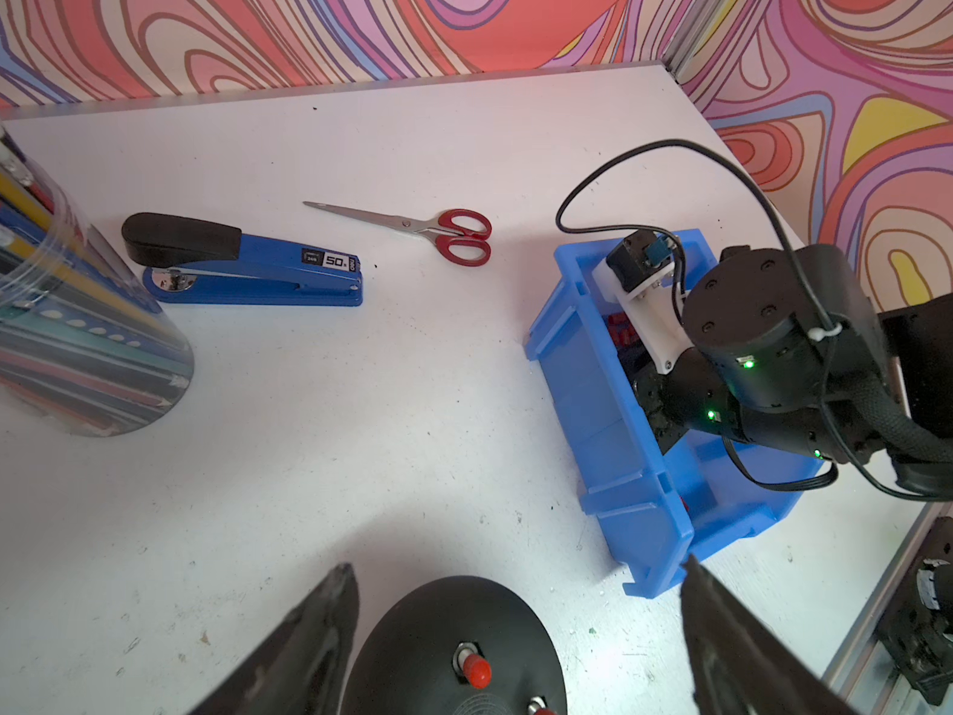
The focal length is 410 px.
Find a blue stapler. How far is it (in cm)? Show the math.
Location: (208, 263)
Endpoints: (236, 304), (245, 234)
Apparent size = √((245 - 236)² + (304 - 234)²) = 71 px
Physical size ≈ 5.4 cm
Distance from the camera = focal length × physical size / apparent size = 410 × 5.4 / 71 = 31.2 cm
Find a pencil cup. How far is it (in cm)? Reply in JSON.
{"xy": [55, 334], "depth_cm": 18.8}
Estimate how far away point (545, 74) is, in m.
0.599
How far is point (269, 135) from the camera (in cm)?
40.3
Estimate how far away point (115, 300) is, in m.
0.210
